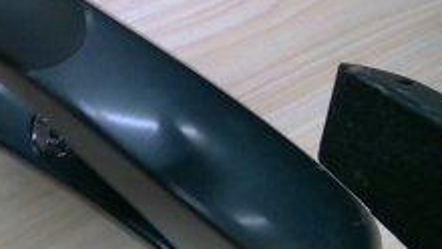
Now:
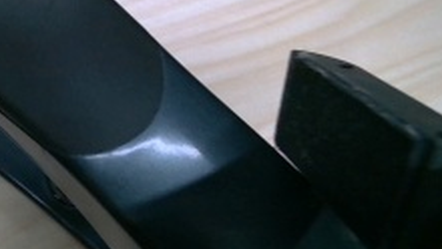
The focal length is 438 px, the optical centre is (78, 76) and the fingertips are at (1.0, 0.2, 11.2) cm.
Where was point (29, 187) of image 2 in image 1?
[23, 146]
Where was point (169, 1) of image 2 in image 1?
[122, 6]
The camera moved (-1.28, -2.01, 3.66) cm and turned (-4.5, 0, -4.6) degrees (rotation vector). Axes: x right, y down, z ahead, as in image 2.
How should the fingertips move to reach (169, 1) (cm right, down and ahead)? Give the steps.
Match in image 1: (122, 6)
Lens distortion: small
Corrected for the turn = (122, 6) rotated by (4.5, 0, 4.6) degrees = (130, -26)
Parallax in x = 130 - 169 = -39 px
Pixels from centre = 130 - 78 = 52 px
Depth = (focal length · move right - pixels from centre · move ahead) / parallax = (438 · (-1.28) - 52 · 3.66) / (-39) = (-560.64 - 190.32) / (-39) = -750.96 / (-39) = 19.3 cm
Right of the camera = (x - centre x) · depth / focal length = (169 - 78) · 19.3 / 438 = 4.0 cm
Down from the camera = (y - centre y) · depth / focal length = (1 - 76) · 19.3 / 438 = -3.3 cm
From the fingertips = (right, down, depth) - fingertips = (4.0, -3.3, 19.3) - (1.0, 0.2, 11.2) = (3.0, -3.5, 8.1) cm
Between the fingers? no
